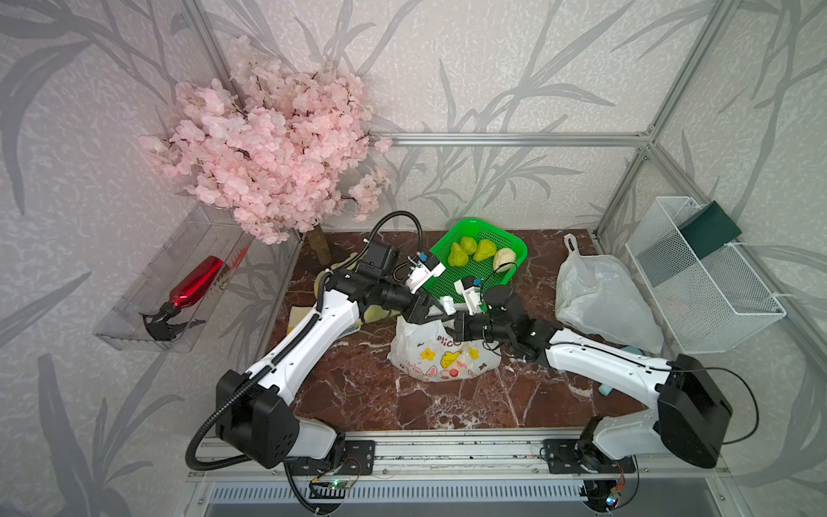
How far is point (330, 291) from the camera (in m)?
0.538
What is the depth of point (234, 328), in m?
0.903
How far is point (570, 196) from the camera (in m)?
1.158
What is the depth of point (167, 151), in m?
0.650
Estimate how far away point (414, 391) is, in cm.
85.4
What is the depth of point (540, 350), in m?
0.572
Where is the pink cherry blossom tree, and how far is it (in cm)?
(282, 151), 73.2 cm
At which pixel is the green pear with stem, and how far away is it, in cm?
(457, 258), 107.1 cm
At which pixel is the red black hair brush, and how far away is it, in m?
(159, 324), 0.596 m
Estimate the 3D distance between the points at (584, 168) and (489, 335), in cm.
73.0
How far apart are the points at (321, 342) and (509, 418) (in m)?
0.565
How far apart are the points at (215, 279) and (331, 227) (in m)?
0.640
